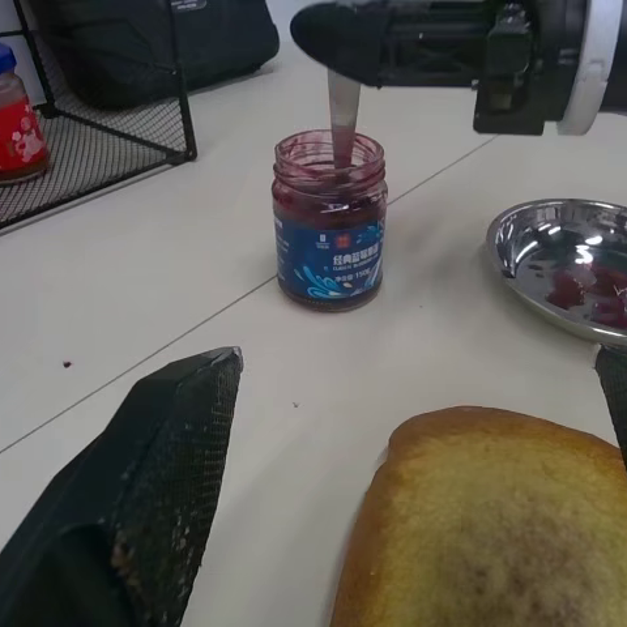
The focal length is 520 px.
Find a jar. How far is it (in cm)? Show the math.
Position in the image: (329, 208)
Edge pixels: (329, 131), (329, 310)
Size in pixels = 310 - 131 = 179 px
Actual size ~ 9.0 cm
Depth = focal length * actual size / size in pixels = 520 * 9.0 / 179 = 26.1 cm
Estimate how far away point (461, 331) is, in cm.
27.2
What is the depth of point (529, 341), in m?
0.27
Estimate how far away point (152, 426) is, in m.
0.07
